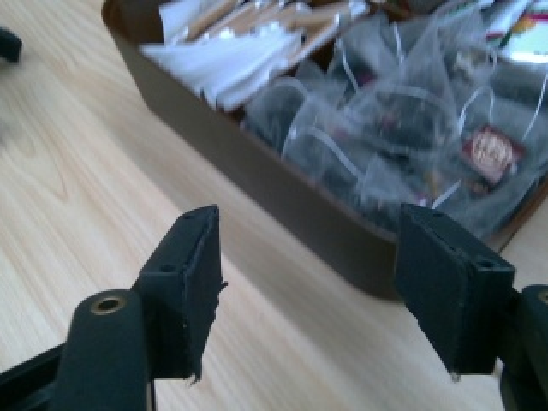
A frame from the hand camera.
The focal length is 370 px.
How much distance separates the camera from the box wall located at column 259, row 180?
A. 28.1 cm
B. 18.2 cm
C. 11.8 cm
B.
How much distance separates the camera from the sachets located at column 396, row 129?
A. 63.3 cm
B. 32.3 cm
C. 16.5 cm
C.
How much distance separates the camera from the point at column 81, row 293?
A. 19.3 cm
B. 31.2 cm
A.
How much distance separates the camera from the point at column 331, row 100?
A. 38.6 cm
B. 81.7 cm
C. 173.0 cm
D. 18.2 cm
D.
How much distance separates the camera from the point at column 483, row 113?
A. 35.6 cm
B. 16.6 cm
B.
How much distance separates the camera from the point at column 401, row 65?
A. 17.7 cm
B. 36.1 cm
A.
